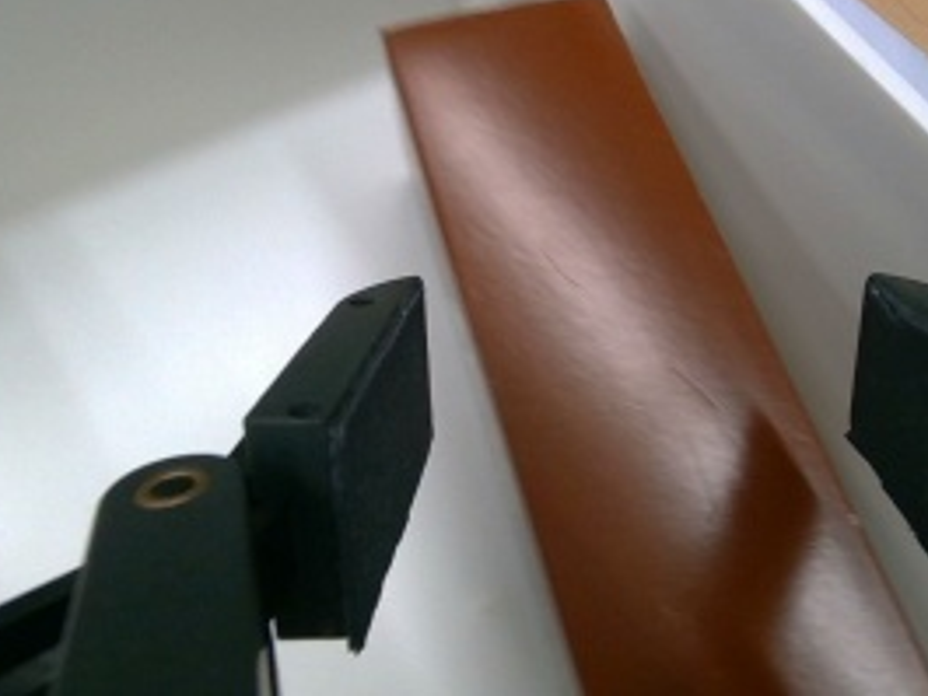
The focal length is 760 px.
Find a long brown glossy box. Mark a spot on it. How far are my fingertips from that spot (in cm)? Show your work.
Where the fingertips would meet: at (636, 320), depth ≈ 11.2 cm
Long brown glossy box: at (625, 365), depth ≈ 12.5 cm
Forward = object depth - fingertip depth = 12.5 - 11.2 = 1.3 cm
Right of the fingertips ≈ -0.1 cm
Down from the fingertips ≈ 0.8 cm
Total distance = √(forward² + right² + down²) = √(1.3² + (-0.1)² + 0.8²) = 1.5 cm
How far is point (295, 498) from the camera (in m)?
0.07
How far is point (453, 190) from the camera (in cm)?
13.8
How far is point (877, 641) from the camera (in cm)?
10.9
